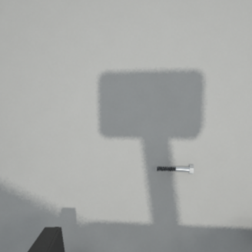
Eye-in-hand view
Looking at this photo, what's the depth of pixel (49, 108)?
The camera is 16 cm from pixel (49, 108).

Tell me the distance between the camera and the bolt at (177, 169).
14 cm or so.

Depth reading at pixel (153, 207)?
Estimated at 15 cm.

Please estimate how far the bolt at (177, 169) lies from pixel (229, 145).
Close to 3 cm.

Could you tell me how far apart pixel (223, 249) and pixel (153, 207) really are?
About 5 cm.

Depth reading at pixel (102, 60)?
About 15 cm.

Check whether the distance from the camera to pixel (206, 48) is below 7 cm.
No

